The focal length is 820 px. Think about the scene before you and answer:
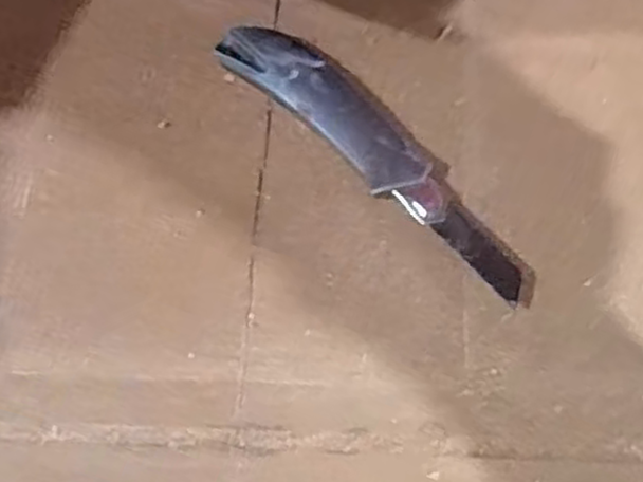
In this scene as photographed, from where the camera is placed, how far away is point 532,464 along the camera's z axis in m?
0.36

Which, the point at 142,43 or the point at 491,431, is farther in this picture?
the point at 142,43

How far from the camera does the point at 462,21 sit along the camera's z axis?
0.45 meters

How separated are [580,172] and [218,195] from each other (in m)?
0.19

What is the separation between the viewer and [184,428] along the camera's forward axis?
1.219 ft

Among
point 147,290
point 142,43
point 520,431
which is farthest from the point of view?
point 142,43

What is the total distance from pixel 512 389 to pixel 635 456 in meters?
0.06

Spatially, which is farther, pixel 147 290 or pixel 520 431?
pixel 147 290

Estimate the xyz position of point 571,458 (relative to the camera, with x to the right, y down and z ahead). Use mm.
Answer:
(111, 96, 357)

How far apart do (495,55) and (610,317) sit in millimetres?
157

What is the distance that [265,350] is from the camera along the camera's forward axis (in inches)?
15.12

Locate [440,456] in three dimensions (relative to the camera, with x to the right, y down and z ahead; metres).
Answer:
(0.052, 0.095, 0.359)

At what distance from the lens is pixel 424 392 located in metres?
0.37

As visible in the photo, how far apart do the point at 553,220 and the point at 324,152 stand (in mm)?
122

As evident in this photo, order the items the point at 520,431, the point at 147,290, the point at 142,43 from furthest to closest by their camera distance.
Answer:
the point at 142,43
the point at 147,290
the point at 520,431

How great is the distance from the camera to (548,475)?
0.35m

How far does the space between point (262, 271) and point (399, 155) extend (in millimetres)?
88

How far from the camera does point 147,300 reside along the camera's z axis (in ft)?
1.31

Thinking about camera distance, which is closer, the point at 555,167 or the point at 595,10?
the point at 555,167

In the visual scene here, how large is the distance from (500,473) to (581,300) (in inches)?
3.60

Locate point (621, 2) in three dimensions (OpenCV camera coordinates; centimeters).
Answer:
(17.6, -14.0, 46.9)

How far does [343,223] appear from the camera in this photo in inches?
16.06

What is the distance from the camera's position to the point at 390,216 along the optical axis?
1.336 ft
